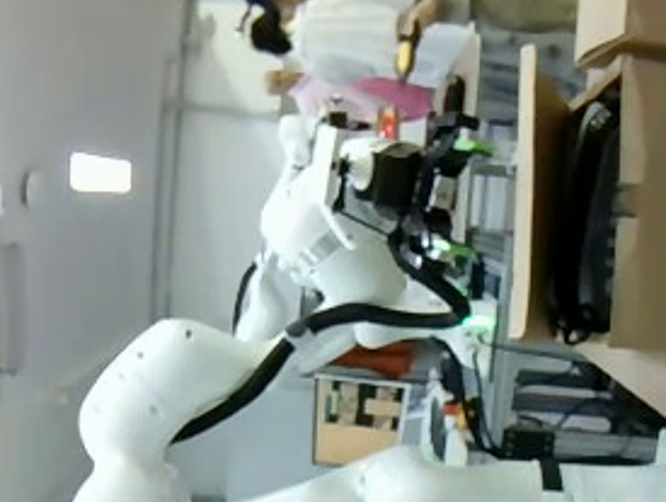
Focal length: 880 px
### Say the depth of the spot at 204,56. Give it in metres.
About 6.11 m.

### Estimate the distance from the camera to the spot at 13,73. Give it in metres.
About 3.54 m.

### What's the length of the vector from the spot at 64,394 to the spot at 69,132? Give it in metres.
About 1.30 m.

### Range to the spot at 18,294? Give it in metres.
About 3.65 m.

### Where along the depth axis is the spot at 117,161, counting from the camera? Give it in metres.
About 5.02 m.

### Between the spot at 64,394 and the spot at 10,263, which is further from where the shot was taken?
The spot at 64,394.

